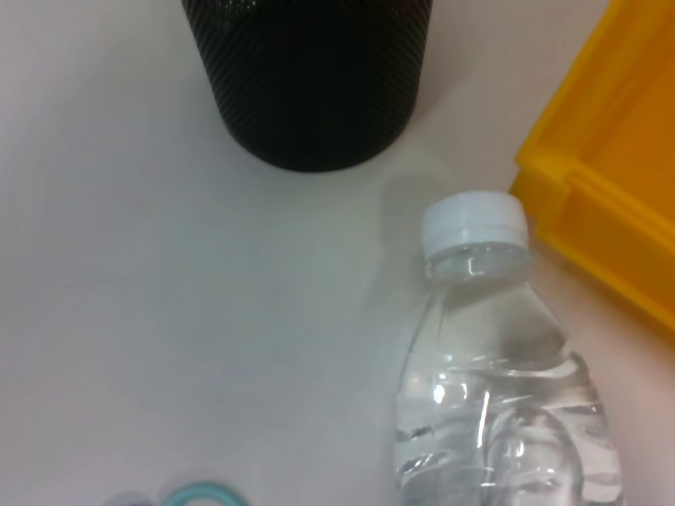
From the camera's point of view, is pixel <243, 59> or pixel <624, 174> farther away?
pixel <624, 174>
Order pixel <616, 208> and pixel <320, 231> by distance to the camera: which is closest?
pixel <616, 208>
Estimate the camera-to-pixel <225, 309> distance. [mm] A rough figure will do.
approx. 220mm
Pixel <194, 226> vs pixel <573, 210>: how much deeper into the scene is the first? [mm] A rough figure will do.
approx. 42mm
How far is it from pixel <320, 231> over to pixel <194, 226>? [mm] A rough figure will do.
approx. 46mm
